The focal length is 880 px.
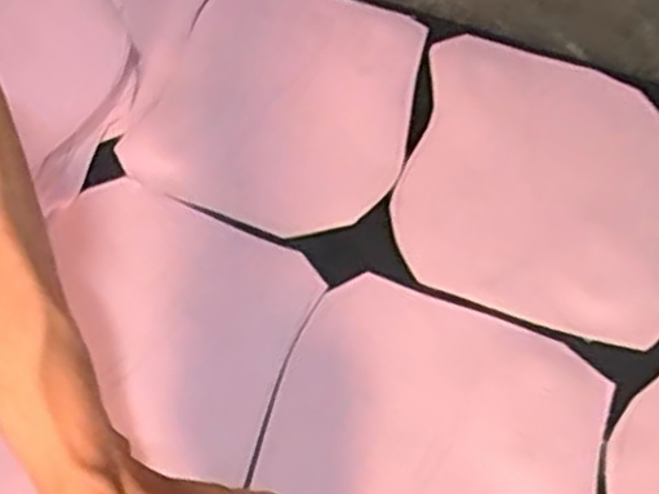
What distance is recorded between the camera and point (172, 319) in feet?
1.803

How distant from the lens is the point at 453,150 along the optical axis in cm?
68.5

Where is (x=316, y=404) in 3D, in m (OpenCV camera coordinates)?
(-0.008, 0.094, 0.527)

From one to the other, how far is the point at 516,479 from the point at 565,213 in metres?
0.223

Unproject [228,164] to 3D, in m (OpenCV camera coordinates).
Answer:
(-0.072, -0.059, 0.625)

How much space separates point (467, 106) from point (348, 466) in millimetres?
331

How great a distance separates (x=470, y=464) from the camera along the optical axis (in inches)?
19.65

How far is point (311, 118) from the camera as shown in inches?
26.50

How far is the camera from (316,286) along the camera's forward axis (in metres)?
0.576

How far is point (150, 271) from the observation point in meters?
0.563

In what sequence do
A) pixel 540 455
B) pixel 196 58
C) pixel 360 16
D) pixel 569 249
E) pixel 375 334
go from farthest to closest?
1. pixel 360 16
2. pixel 196 58
3. pixel 569 249
4. pixel 375 334
5. pixel 540 455

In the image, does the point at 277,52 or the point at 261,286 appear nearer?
the point at 261,286

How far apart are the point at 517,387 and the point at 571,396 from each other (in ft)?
0.108

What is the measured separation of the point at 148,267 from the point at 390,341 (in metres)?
0.161

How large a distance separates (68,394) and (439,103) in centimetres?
44.9

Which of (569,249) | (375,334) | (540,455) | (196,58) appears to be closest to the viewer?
(540,455)

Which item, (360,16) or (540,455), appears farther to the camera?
(360,16)

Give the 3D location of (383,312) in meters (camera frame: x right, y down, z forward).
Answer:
(0.033, 0.042, 0.564)

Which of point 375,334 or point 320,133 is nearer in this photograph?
point 375,334

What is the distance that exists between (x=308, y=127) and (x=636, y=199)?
240 millimetres

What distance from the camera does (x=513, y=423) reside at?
0.513 meters

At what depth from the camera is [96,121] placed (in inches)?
24.64

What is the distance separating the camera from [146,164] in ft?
2.016
